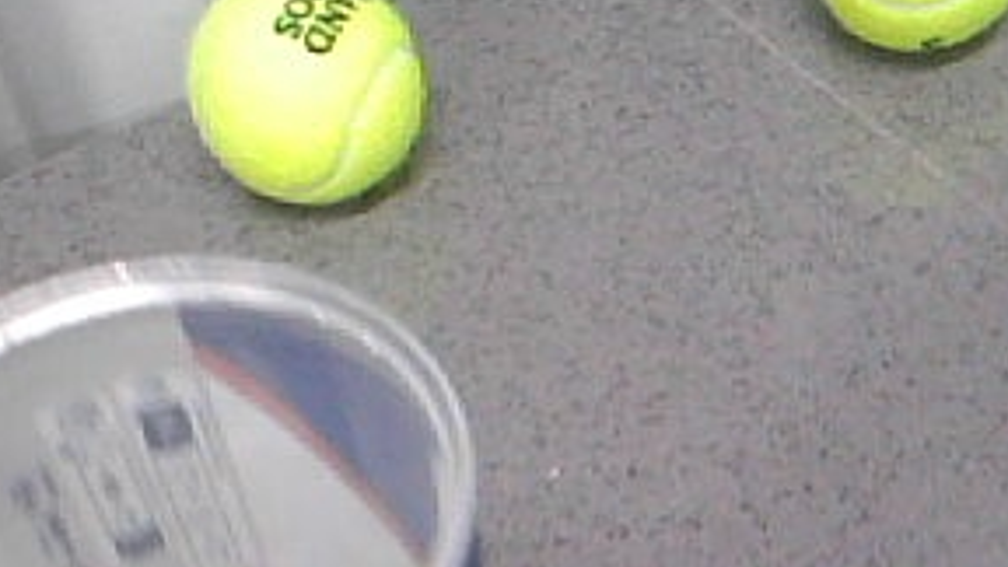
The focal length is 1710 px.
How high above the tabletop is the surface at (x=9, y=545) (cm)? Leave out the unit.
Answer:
17.7
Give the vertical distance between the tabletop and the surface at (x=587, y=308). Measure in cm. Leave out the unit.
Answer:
0.0
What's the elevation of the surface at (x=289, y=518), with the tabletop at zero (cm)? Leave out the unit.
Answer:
16.3
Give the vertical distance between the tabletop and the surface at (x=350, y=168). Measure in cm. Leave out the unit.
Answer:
2.1
